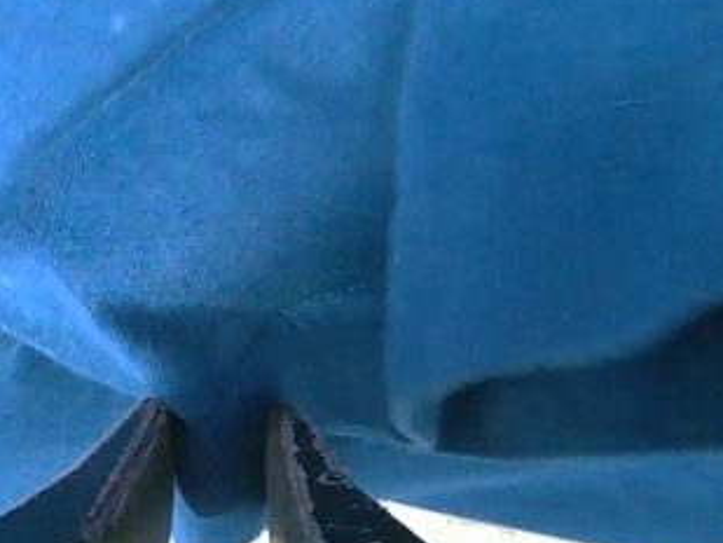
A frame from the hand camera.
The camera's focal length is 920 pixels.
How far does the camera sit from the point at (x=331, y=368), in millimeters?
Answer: ~140 mm
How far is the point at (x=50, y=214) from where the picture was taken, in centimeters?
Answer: ~13.8 cm
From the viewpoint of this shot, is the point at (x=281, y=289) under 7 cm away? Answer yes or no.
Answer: No
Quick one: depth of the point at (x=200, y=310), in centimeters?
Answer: ~13.5 cm
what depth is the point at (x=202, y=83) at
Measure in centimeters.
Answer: ~12.8 cm
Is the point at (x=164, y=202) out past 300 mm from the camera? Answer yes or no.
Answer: No
